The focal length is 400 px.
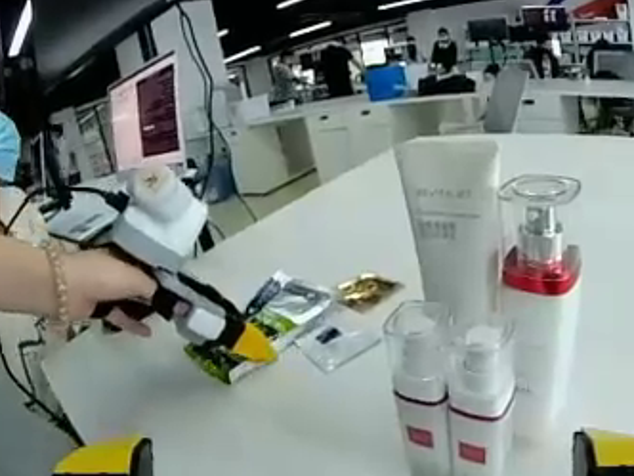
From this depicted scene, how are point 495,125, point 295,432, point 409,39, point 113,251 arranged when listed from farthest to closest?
point 409,39, point 495,125, point 113,251, point 295,432

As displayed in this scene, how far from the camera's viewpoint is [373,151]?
2.88 metres

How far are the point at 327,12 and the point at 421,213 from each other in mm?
5966

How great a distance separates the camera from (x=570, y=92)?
1.97 m

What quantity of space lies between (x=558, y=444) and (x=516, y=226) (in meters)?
0.15

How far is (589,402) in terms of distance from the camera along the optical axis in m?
0.22

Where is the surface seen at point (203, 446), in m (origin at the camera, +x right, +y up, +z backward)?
(-0.097, -0.167, -0.289)

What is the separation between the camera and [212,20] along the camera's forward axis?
15.288 ft

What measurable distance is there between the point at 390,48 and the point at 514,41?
1.79m

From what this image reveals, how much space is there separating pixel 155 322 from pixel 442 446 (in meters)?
0.43

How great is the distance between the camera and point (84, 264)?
0.909 feet

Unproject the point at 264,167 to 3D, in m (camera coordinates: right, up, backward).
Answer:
(-0.529, 0.703, -3.966)

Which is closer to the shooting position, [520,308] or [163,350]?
[520,308]

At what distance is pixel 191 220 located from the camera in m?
0.33

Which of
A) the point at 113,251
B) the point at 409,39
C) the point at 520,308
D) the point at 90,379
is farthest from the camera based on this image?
the point at 409,39

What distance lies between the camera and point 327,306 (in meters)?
0.44

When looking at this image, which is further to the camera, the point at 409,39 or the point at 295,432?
the point at 409,39

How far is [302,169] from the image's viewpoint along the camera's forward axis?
13.817 ft

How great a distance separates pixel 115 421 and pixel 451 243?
1.160ft

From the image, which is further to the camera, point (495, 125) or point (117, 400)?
point (495, 125)

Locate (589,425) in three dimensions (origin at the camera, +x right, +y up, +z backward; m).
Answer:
(0.181, -0.126, -0.205)

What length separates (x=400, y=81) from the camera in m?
2.80

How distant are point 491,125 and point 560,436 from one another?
83.07 inches
